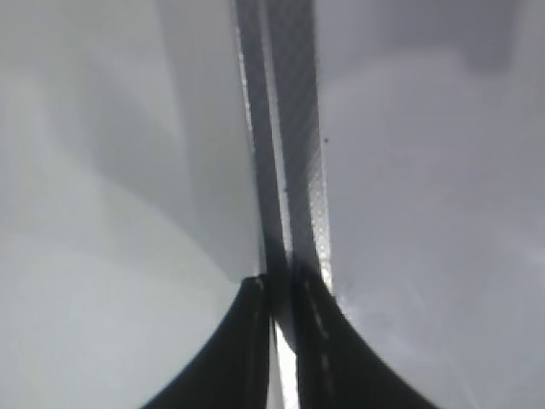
please estimate depth for the point at (11, 77)
A) 39.9 centimeters
B) 21.0 centimeters
C) 75.7 centimeters
D) 11.1 centimeters
D
Quick one: depth of the point at (188, 301)?
A) 1.7 centimeters
B) 13.3 centimeters
C) 3.4 centimeters
D) 6.8 centimeters
B
Work out how far the point at (373, 407) is from the camera's viewpoint.
A) 14.2 centimeters
B) 6.8 centimeters
C) 3.2 centimeters
D) 29.7 centimeters
B
How far off is the point at (472, 17) from whoever took this picture?
A) 5.2 centimeters
B) 10.2 centimeters
C) 39.1 centimeters
D) 19.9 centimeters
B
